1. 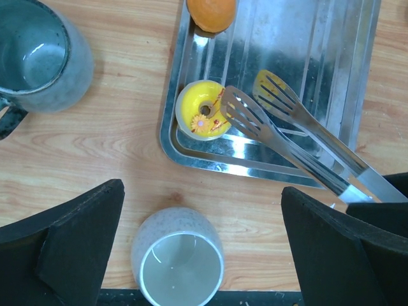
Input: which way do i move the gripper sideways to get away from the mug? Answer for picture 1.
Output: right
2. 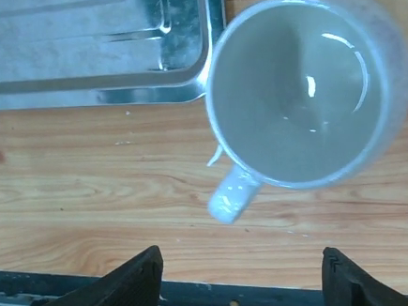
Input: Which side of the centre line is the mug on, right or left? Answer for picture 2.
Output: right
